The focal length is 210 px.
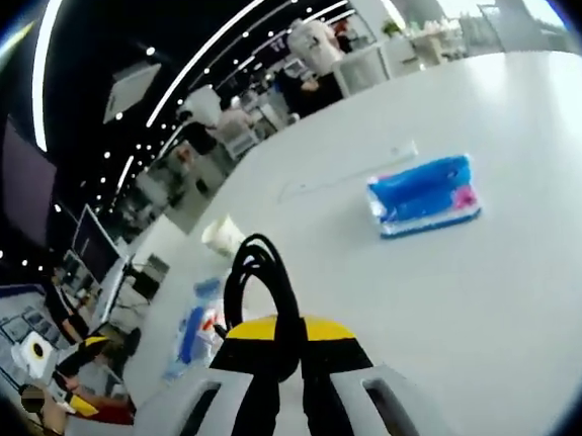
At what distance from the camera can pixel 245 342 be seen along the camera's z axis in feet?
0.246

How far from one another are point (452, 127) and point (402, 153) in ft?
0.386

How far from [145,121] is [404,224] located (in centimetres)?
571.5

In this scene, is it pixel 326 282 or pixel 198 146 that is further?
pixel 198 146

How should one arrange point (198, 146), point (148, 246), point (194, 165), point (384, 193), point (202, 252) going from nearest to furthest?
1. point (384, 193)
2. point (202, 252)
3. point (148, 246)
4. point (198, 146)
5. point (194, 165)

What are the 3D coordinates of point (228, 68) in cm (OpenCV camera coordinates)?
(-152.6, -369.0, 417.6)

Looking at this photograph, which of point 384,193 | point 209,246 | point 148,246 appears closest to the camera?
point 384,193

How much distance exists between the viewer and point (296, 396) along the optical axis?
15.7 centimetres

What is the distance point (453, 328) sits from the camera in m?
0.121

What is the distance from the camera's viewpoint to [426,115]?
1.148 ft

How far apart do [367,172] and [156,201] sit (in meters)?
5.481

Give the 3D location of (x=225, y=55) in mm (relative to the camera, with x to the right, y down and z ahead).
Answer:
(-1583, -3976, 3933)

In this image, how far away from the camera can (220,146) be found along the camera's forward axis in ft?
10.710

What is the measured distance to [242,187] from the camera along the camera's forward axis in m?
0.706

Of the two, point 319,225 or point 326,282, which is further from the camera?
point 319,225

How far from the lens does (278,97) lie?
3.308 m

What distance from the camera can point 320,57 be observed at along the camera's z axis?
5.927 feet

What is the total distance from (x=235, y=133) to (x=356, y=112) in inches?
99.59

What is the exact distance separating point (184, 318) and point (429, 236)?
0.429 meters

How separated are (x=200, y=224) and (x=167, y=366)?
1.705 feet

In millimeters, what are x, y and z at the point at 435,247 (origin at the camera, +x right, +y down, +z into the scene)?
(149, 29, 183)

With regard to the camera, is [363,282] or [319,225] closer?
[363,282]

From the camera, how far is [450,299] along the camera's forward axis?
13.9cm
